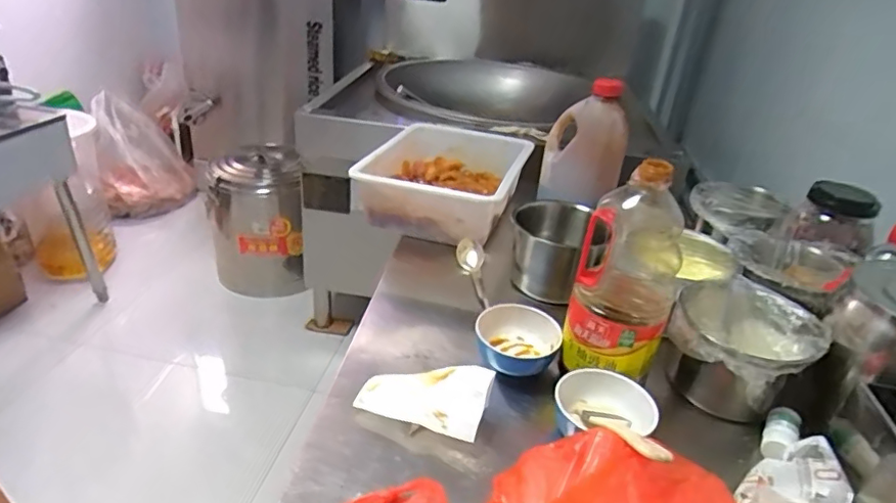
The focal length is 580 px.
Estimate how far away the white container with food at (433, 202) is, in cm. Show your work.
Endpoints: (349, 169), (510, 200)
Actual size ~ 32.1 cm
Size in pixels = sqrt((510 - 349)**2 + (200 - 169)**2) = 164 px
Depth = focal length * actual size / size in pixels = 580 * 32.1 / 164 = 113.5 cm
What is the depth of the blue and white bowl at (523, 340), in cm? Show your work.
Endpoints: (475, 333), (562, 334)
Actual size ~ 11.2 cm
Size in pixels = sqrt((562 - 475)**2 + (334 - 333)**2) = 87 px
Depth = focal length * actual size / size in pixels = 580 * 11.2 / 87 = 74.7 cm
